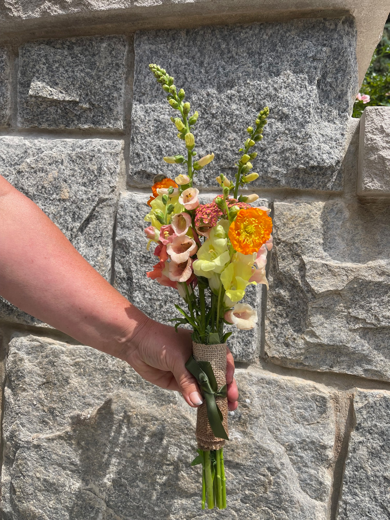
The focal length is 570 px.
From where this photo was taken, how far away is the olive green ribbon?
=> 66.7 centimetres
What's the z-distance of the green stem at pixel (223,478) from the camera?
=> 68.1 centimetres
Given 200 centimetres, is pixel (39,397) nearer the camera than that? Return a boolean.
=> true
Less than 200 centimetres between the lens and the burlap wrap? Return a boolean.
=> true
